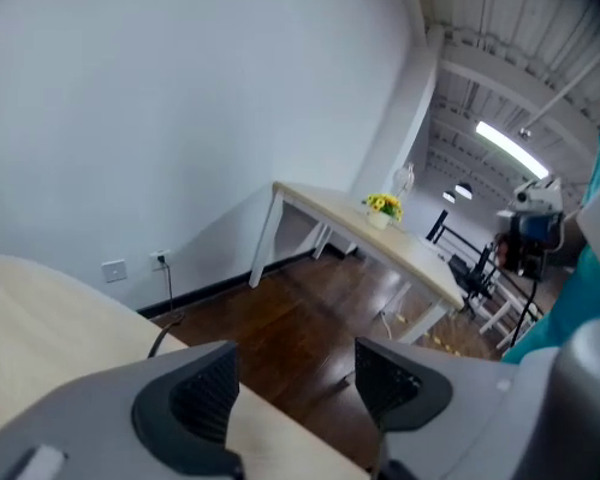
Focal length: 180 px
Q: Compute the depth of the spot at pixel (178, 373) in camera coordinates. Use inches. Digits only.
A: 2.1
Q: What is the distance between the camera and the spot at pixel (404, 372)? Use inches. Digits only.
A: 2.6
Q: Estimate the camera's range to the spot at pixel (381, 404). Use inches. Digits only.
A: 3.1
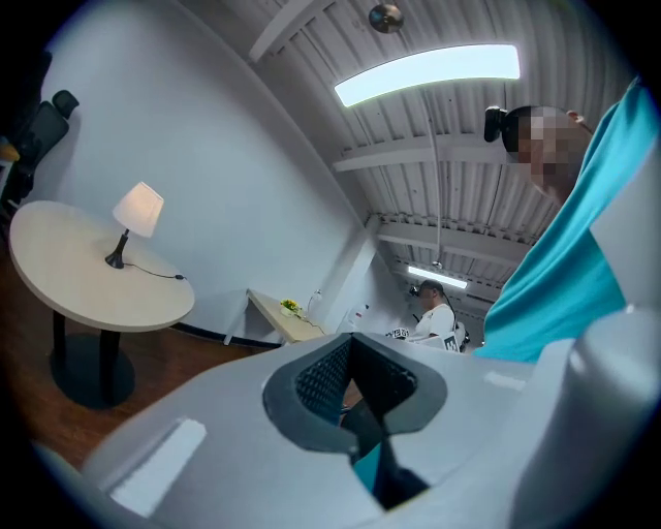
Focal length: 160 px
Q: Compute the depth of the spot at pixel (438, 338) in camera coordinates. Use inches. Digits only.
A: 10.5
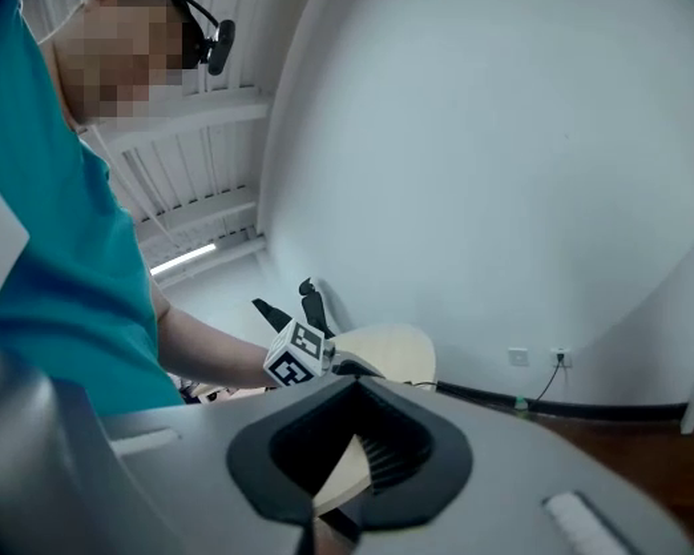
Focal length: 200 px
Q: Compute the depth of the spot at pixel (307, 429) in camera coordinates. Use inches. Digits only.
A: 2.7
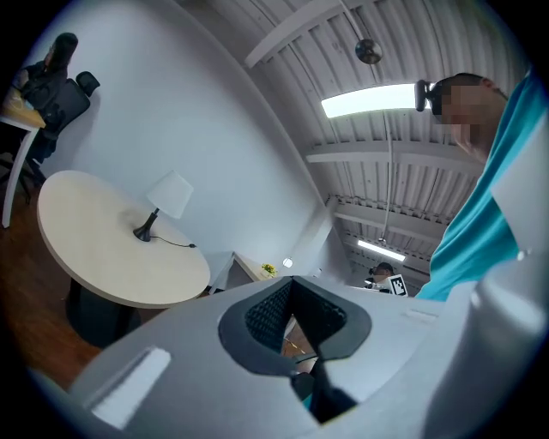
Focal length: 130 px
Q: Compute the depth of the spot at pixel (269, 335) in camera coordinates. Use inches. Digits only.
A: 2.8
